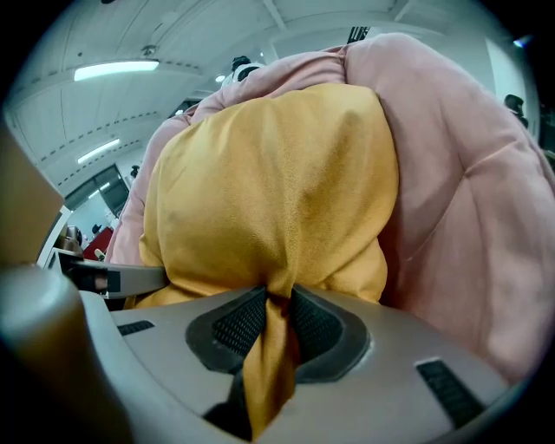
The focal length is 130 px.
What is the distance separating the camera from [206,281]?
0.125m

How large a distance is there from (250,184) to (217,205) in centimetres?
3.7

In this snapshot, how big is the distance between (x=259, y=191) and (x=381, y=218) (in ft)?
0.378

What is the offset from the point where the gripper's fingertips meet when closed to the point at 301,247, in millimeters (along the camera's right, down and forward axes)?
(26, -31, 4)

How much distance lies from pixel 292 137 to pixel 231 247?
11.9cm

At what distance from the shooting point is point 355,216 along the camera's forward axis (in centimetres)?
10.4

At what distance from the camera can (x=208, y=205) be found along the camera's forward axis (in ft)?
0.386

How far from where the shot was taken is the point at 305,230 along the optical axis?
110mm

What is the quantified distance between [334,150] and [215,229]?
13.2cm

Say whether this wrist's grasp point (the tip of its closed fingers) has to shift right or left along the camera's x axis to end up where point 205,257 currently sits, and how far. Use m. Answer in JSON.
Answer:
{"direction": "left", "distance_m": 0.068}

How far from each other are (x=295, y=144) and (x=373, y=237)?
0.111 metres

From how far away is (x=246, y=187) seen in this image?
0.114 metres

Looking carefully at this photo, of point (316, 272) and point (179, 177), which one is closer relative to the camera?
point (316, 272)

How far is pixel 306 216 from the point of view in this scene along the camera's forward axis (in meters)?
0.109

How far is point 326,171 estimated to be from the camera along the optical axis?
4.14 inches

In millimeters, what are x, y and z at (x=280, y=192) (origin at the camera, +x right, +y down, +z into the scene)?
(1, -26, 111)

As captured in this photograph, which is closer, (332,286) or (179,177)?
(332,286)

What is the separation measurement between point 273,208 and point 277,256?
4.1 cm

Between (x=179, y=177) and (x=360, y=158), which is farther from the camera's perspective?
(x=179, y=177)

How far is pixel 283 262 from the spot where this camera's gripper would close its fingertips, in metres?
0.022

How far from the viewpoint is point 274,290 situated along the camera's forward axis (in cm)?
10.9

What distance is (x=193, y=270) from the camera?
12.6 centimetres

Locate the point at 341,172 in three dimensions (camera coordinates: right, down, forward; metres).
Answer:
(0.055, -0.044, 0.105)

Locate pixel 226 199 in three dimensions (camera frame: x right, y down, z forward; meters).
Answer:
(-0.048, -0.021, 0.115)
